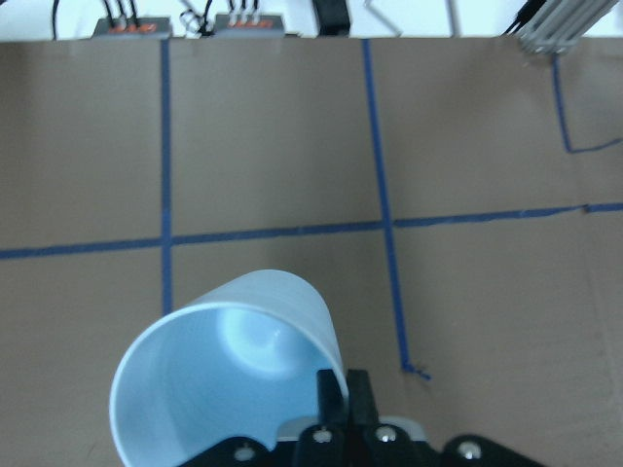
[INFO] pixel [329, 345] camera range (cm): 14.8
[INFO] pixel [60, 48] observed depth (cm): 50.4
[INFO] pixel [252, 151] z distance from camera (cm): 50.7
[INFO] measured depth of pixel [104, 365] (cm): 43.2
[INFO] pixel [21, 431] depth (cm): 40.8
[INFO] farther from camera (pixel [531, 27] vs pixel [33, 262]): pixel [531, 27]
